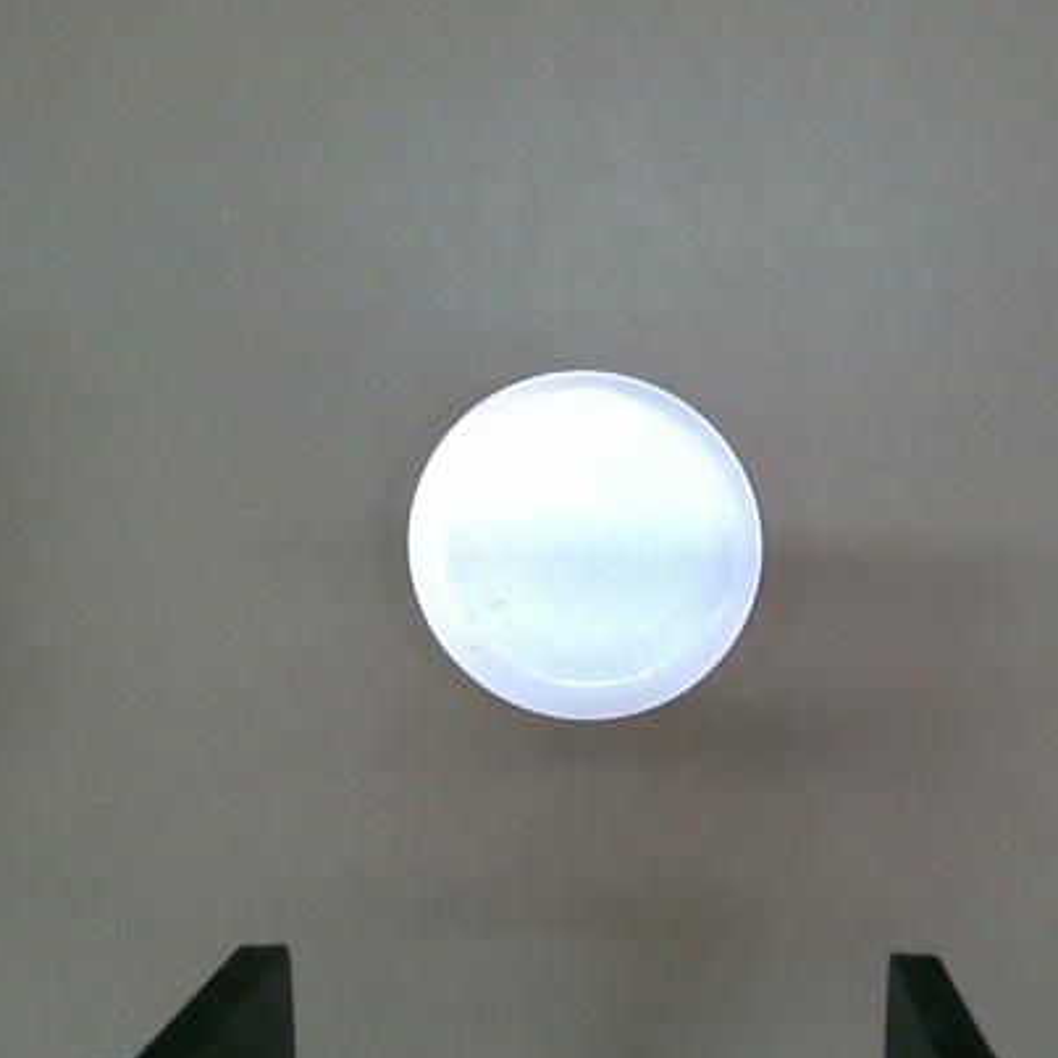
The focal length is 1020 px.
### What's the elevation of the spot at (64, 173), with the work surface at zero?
0.0 centimetres

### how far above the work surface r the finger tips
39.7 centimetres

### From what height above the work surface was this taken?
54.3 centimetres

